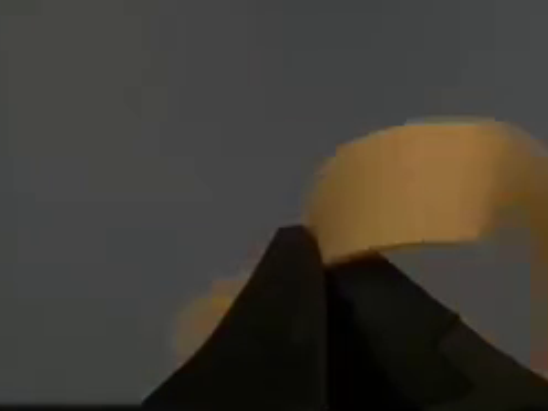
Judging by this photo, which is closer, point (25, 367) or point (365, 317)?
point (365, 317)

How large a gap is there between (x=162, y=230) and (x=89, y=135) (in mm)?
50

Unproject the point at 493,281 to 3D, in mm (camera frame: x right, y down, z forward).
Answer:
(79, 27, 265)

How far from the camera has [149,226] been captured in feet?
0.886

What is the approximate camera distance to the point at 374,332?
0.246 ft

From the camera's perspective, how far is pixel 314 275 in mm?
88

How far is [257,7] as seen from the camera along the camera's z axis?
0.302 meters

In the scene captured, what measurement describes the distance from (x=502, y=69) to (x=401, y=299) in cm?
23.6

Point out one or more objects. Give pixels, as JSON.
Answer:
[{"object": "tan rubber band", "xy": [480, 208]}]

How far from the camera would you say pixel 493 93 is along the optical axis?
0.291m

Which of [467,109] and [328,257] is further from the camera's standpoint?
[467,109]

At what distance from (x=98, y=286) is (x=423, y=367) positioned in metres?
0.211

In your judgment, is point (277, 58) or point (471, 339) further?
point (277, 58)

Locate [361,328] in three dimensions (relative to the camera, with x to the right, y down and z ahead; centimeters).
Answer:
(0.9, 1.3, 7.8)

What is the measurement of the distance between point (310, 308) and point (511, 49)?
0.820 ft

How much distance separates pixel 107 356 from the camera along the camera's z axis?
255 mm

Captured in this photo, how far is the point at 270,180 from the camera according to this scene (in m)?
0.277

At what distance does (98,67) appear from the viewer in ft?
0.956
